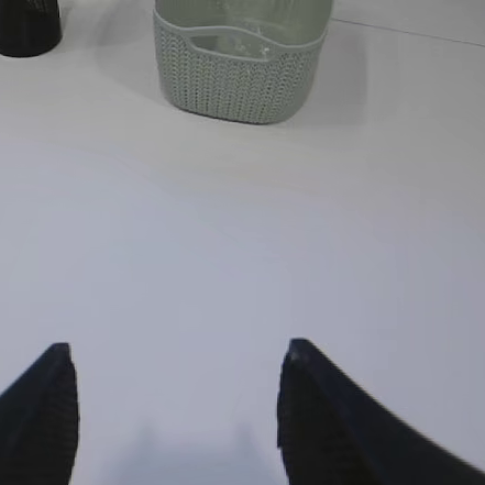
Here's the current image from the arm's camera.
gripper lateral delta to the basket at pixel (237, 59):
right: 58 mm
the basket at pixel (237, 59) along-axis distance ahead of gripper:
373 mm
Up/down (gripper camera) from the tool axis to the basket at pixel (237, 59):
up
